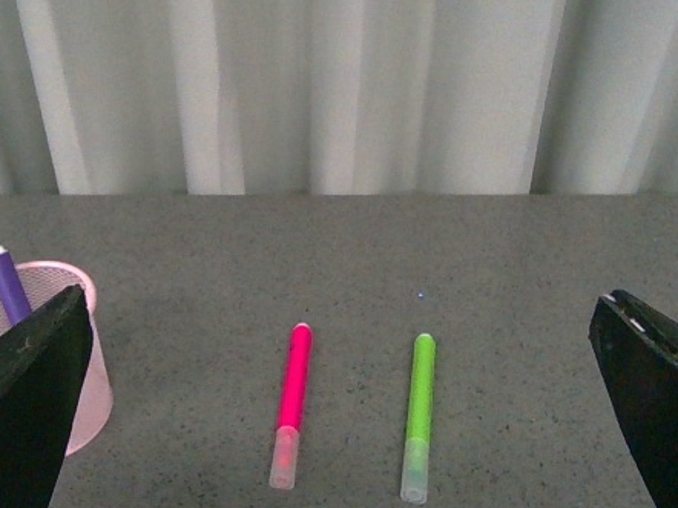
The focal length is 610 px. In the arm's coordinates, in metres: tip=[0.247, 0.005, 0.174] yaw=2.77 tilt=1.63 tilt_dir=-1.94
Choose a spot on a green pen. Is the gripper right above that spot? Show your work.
Green pen: pixel (422, 376)
Where the gripper would land: below the image
Error right in the image ≈ 0.084 m
Error up in the image ≈ 0.240 m
Image right, in the arm's axes = (cos(yaw), sin(yaw)) = (cos(2.77), sin(2.77)) = (-0.932, 0.363)
Image up, in the arm's axes = (-sin(yaw), cos(yaw)) = (-0.363, -0.932)
Move = error right · image right + error up · image up = 0.084 · (-0.932, 0.363) + 0.240 · (-0.363, -0.932) = (-0.165, -0.193) m
Target = tip + move = (0.247, 0.005) + (-0.165, -0.193) = (0.082, -0.188) m
Distance to move = √((-0.165)² + (-0.193)²) = 0.254 m
Lined up (within 0.02 m)? 0.254 ≥ 0.02, so no
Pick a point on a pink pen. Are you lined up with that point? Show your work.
Pink pen: pixel (296, 381)
Where the gripper would land: below the image
Error right in the image ≈ -0.005 m
Error up in the image ≈ 0.237 m
Image right, in the arm's axes = (cos(yaw), sin(yaw)) = (cos(2.77), sin(2.77)) = (-0.932, 0.363)
Image up, in the arm's axes = (-sin(yaw), cos(yaw)) = (-0.363, -0.932)
Move = error right · image right + error up · image up = -0.005 · (-0.932, 0.363) + 0.237 · (-0.363, -0.932) = (-0.081, -0.223) m
Target = tip + move = (0.247, 0.005) + (-0.081, -0.223) = (0.166, -0.218) m
Distance to move = √((-0.081)² + (-0.223)²) = 0.237 m
Lined up (within 0.02 m)? 0.237 ≥ 0.02, so no
